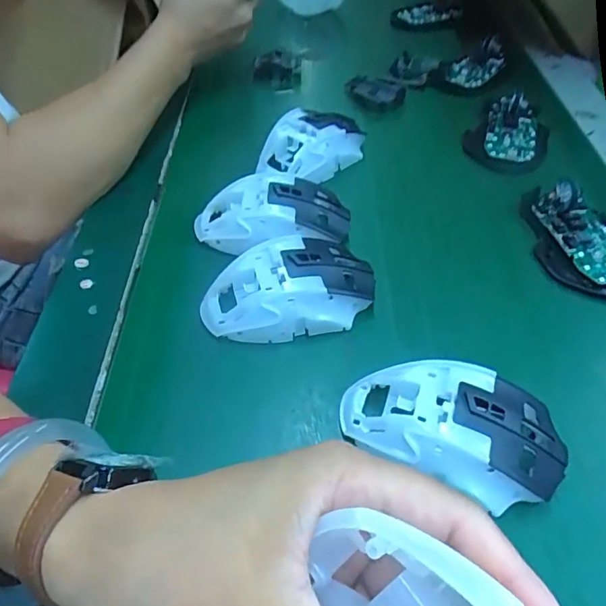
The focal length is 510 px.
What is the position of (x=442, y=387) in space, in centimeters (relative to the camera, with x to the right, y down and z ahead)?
(7.4, 4.5, 27.1)

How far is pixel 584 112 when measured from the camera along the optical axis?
1.725ft

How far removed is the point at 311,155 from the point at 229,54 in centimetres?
18.3

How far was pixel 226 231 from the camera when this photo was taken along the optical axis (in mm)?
376

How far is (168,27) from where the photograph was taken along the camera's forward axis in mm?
445

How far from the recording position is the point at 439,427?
0.258 m

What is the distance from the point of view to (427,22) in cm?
68.3

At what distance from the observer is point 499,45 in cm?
58.2

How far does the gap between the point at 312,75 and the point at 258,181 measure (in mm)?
275

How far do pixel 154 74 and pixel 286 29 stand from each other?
8.74 inches

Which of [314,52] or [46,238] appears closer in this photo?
[46,238]

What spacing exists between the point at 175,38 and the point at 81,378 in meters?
0.307

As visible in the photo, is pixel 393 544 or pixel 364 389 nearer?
pixel 393 544

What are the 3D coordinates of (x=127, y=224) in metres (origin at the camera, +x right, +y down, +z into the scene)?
(-0.138, -0.062, 0.400)

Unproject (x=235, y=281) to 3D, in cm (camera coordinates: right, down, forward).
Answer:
(-4.5, -1.4, 33.9)

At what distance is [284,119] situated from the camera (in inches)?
17.66

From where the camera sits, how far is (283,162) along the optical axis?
0.444 meters

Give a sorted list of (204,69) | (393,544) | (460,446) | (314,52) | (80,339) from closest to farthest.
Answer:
(393,544)
(460,446)
(80,339)
(204,69)
(314,52)

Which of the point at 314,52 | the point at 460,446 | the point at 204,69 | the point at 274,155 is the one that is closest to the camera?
the point at 460,446

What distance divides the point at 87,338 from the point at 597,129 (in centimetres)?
51.3

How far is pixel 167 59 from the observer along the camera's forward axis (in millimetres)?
458

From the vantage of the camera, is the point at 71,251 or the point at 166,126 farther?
the point at 166,126

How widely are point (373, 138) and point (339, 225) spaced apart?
134mm
